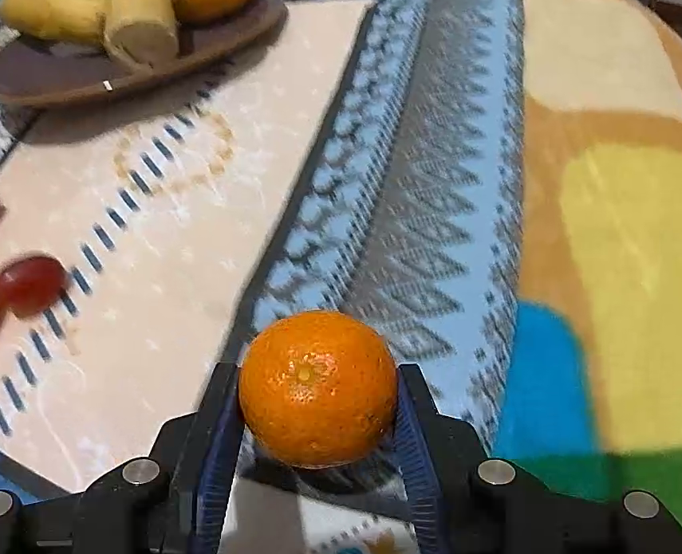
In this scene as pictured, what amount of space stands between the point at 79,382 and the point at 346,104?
0.159 meters

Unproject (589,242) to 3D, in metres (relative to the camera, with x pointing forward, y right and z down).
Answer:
(0.165, 0.091, -0.012)

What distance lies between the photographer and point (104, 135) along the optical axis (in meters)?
0.212

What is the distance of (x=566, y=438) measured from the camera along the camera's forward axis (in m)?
0.129

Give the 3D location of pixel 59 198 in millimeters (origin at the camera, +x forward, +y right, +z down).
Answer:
(193, -125, -35)

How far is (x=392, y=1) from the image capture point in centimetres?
25.9

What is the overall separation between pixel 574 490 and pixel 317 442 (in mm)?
80

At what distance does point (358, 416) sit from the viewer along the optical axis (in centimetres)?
10.0

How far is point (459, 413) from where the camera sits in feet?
0.451

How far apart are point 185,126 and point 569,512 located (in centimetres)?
20.9

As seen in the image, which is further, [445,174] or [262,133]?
[262,133]

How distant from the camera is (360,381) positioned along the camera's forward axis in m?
0.102

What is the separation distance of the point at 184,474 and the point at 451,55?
222 millimetres

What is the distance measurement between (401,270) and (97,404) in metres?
0.110

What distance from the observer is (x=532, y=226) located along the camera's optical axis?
0.171 metres

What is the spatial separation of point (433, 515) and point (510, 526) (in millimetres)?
14

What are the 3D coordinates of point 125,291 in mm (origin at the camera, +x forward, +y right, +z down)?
(166, -78, 6)

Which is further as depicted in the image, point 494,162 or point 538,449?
point 494,162

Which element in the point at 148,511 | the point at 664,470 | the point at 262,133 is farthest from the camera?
the point at 262,133

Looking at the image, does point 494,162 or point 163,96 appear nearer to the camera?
point 494,162

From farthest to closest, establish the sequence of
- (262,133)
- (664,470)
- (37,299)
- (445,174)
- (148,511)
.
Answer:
(262,133)
(445,174)
(37,299)
(664,470)
(148,511)

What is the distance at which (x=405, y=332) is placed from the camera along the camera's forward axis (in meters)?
0.152

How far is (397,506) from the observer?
12.8 centimetres
